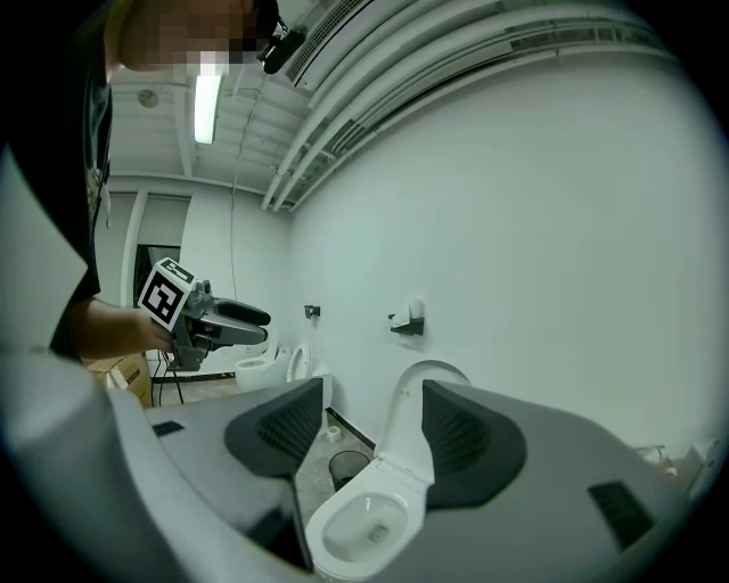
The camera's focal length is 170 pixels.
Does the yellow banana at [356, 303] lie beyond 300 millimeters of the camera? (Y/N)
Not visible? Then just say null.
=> null
Give a pixel on any lid, and its distance along the optical axis in mm. Not visible? Then just say null.
=> [412, 394], 655 millimeters
From the camera, how far is point [292, 261], in mm? Number only.
=> 2418
